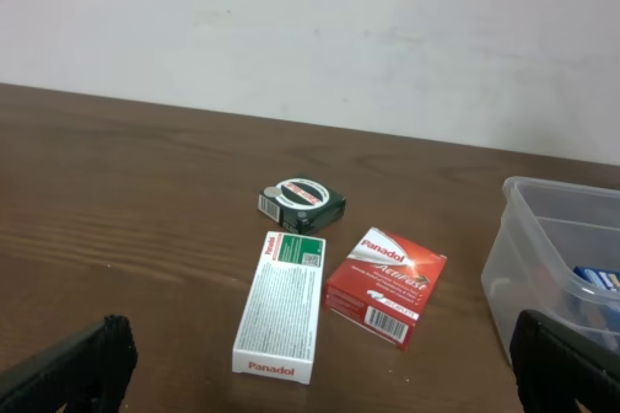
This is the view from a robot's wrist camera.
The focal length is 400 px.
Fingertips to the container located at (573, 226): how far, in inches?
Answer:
12.8 in
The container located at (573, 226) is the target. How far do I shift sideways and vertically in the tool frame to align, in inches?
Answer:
8.6 in to the right / 3.9 in down
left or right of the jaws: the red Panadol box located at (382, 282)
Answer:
right
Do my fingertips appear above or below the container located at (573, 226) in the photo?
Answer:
below
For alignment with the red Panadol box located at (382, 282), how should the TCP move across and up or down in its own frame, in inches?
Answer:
2.0 in to the right / 4.7 in down
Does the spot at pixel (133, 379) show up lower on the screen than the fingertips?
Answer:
yes
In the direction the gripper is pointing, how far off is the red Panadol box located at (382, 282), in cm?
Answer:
17.0 cm
